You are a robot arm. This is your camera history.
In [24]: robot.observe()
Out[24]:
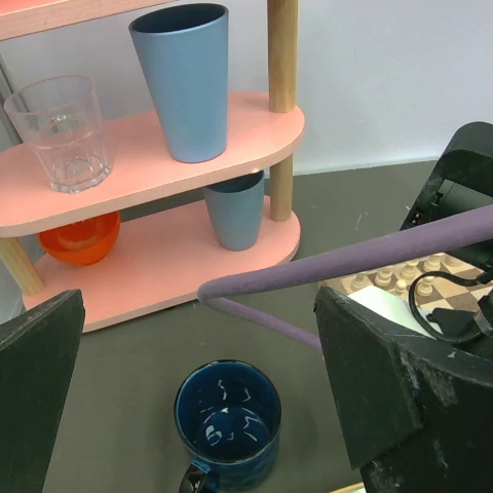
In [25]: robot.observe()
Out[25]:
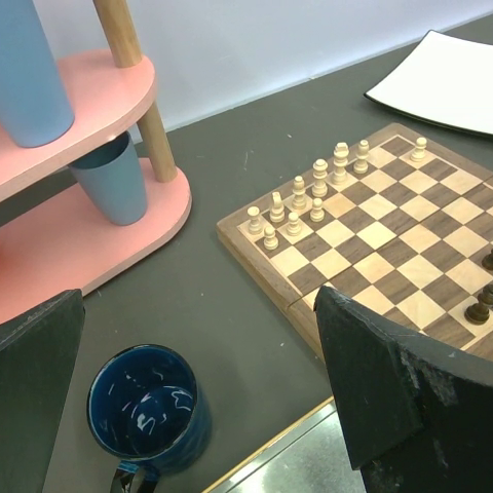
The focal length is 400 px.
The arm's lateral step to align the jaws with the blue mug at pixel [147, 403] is 2 inches to the left.
